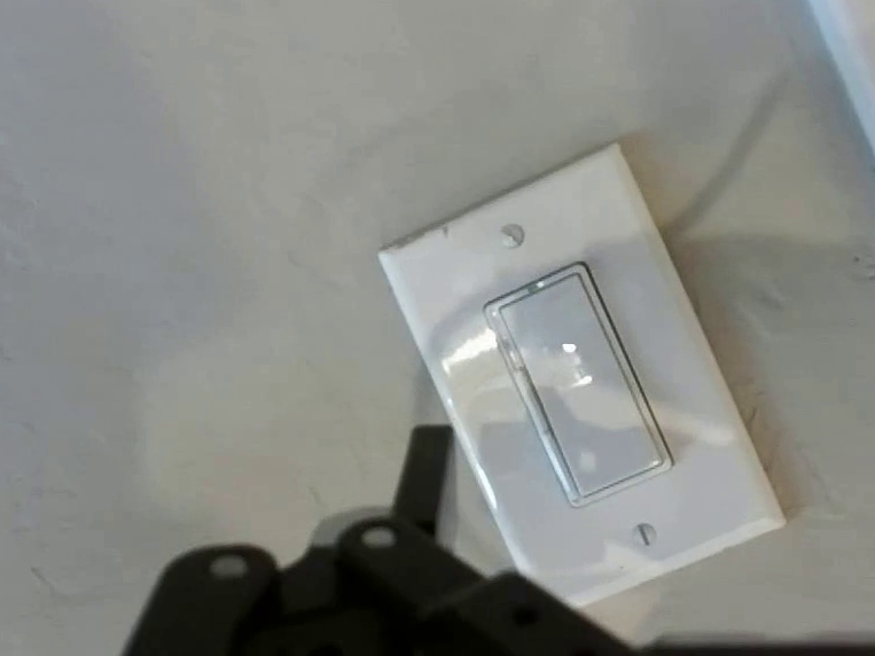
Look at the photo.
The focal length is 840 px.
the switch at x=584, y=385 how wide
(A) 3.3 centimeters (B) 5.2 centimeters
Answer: A
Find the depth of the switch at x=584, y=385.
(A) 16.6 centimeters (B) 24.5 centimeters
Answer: B
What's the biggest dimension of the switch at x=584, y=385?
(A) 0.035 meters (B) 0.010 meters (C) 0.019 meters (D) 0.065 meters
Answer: D
